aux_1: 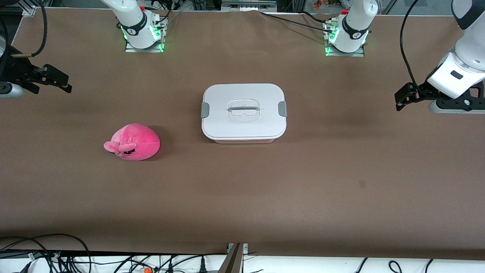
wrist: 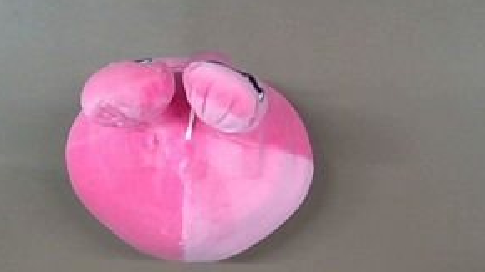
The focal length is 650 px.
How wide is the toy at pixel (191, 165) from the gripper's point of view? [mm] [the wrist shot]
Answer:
188 mm.
